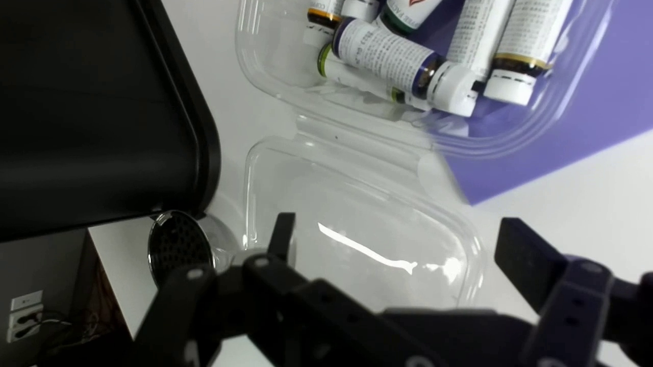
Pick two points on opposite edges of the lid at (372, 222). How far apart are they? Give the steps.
Physical span ≈ 19.8 cm
Endpoints: (247, 161), (480, 276)
Span in the image = √((480 − 247)² + (276 − 161)²) = 260 px
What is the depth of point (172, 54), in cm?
34.2
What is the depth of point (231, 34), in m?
0.31
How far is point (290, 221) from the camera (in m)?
0.15
